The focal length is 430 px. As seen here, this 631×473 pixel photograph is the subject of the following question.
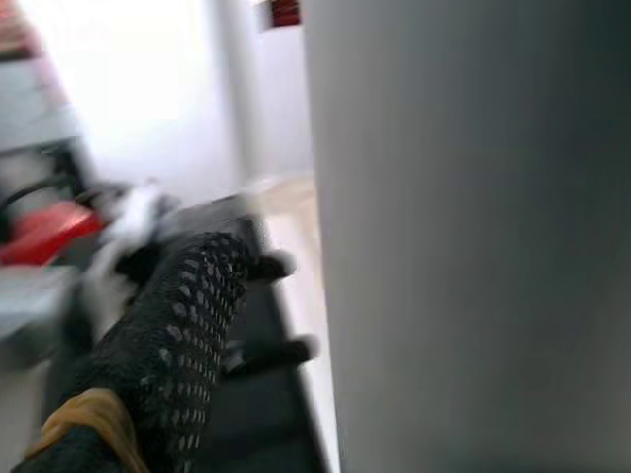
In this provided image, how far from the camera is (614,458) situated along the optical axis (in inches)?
2.52

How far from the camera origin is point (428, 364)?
0.219 feet

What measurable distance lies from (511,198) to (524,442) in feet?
0.13

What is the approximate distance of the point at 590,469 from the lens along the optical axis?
0.07 metres

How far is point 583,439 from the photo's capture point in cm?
6.3

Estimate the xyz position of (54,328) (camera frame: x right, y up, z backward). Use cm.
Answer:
(-12.5, -4.4, -20.4)

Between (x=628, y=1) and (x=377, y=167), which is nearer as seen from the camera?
(x=628, y=1)

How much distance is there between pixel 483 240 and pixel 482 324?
0.50 inches

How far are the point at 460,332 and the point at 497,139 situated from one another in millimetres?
27

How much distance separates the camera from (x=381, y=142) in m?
0.06

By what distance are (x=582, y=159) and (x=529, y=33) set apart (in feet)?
0.05

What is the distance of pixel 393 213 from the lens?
0.199ft

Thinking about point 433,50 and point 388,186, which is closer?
point 433,50

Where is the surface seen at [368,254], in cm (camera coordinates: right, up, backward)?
(0.8, -0.3, -6.8)

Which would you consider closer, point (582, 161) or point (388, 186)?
point (582, 161)

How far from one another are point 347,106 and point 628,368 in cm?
5.1

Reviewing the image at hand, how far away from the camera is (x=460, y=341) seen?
0.06 metres

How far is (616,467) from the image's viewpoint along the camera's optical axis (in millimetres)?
65

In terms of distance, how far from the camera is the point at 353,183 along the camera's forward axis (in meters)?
0.07

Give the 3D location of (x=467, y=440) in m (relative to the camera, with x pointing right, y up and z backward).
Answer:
(0.025, -0.033, -0.069)
